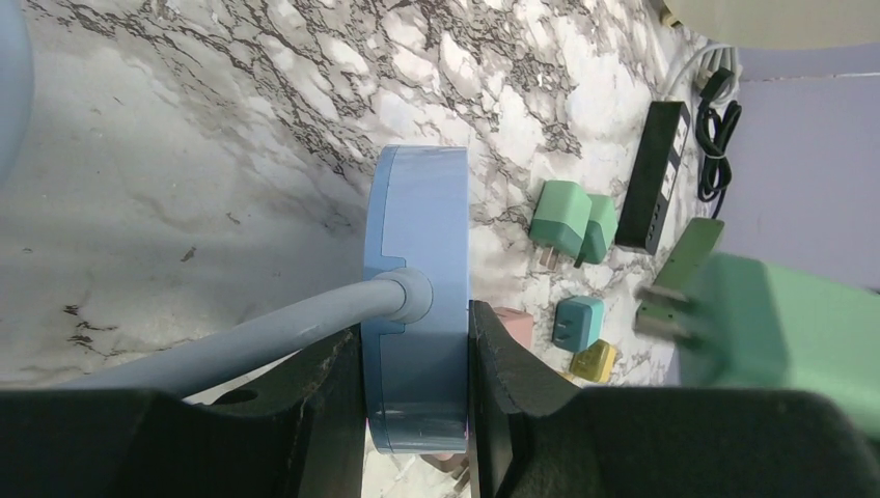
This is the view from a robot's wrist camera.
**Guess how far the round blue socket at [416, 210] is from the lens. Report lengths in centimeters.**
~12.2 centimeters

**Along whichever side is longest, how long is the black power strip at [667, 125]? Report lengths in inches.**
~6.2 inches

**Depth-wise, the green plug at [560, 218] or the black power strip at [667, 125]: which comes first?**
The green plug

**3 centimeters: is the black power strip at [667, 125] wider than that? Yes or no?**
Yes

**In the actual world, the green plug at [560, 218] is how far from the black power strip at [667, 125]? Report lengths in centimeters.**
~23.1 centimeters

